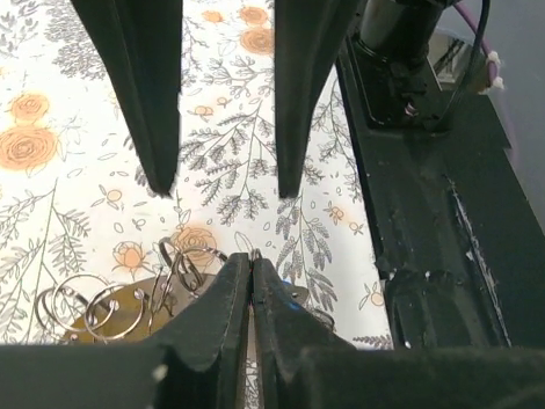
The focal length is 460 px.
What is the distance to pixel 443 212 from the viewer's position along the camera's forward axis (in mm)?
321

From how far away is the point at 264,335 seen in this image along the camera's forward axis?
3.29 inches

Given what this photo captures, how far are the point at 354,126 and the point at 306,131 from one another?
25.5cm

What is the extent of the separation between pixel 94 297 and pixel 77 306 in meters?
0.01

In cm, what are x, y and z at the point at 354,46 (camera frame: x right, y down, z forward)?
(7.2, -14.0, 40.7)

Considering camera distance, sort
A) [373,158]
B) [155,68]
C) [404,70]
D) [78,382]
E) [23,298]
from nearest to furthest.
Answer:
[78,382] < [155,68] < [23,298] < [373,158] < [404,70]

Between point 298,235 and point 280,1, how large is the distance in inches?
8.05

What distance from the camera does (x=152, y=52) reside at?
0.12 metres

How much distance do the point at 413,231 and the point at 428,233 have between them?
0.01 m

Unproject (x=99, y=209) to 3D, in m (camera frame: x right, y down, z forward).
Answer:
(-0.110, 0.003, 0.285)

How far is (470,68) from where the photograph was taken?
1.272 ft

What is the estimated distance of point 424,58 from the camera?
1.346 feet

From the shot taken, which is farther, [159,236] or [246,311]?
[159,236]

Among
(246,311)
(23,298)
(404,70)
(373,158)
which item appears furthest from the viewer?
(404,70)

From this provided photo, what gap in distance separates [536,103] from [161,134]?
0.39 meters

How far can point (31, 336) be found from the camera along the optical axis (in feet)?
0.77

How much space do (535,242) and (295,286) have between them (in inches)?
6.81

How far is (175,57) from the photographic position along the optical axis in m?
0.14

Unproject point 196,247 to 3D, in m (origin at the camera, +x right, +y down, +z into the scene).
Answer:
(-0.047, 0.026, 0.278)

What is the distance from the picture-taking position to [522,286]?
0.29 metres

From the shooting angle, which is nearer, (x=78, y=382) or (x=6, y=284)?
(x=78, y=382)

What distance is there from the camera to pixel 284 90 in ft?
0.36
